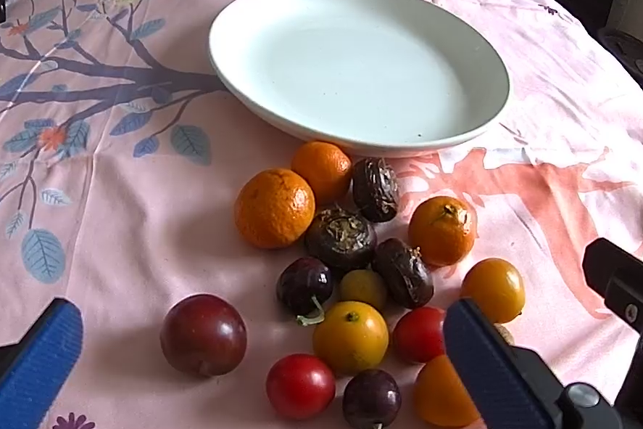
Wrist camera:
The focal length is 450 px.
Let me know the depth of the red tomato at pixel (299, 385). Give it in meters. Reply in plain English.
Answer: I'd say 0.174m.
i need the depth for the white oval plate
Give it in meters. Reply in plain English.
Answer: The depth is 0.374m.
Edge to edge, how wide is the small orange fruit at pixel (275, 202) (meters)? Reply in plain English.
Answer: Maybe 0.046m.
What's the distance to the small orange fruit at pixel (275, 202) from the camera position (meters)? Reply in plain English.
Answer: The depth is 0.236m.
